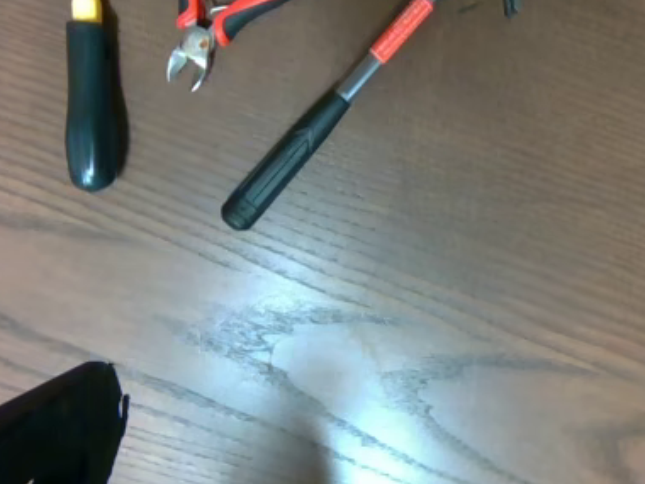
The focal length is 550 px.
Question: Advancing 0.08m: do the gripper fingertips pass the screwdriver seen at [92, 131]?
1) No
2) Yes
Answer: 1

Question: To line up sideways with the screwdriver seen at [92, 131], should the gripper move to the left or to the right?
1) right
2) left
Answer: 2

